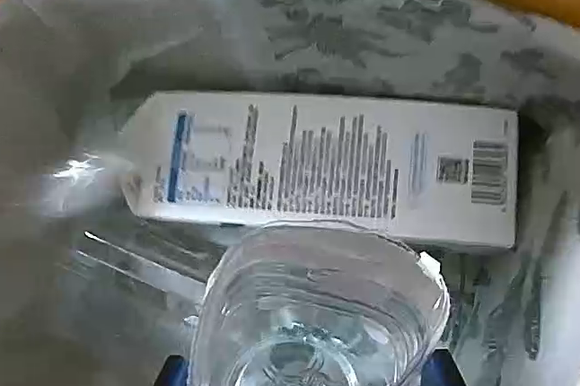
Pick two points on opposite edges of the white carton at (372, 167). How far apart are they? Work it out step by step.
Real size ≈ 20.5 cm
Edges: (119, 147), (517, 180)
Size in pixels = √((517 - 119)² + (180 - 147)²) = 399 px
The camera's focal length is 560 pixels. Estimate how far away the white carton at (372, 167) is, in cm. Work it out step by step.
Depth = focal length · real size / size in pixels = 560 · 20.5 / 399 = 28.8 cm
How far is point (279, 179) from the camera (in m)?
0.273
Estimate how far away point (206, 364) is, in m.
0.121
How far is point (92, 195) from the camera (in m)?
0.283
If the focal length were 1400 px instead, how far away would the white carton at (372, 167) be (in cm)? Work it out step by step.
Depth = focal length · real size / size in pixels = 1400 · 20.5 / 399 = 71.9 cm
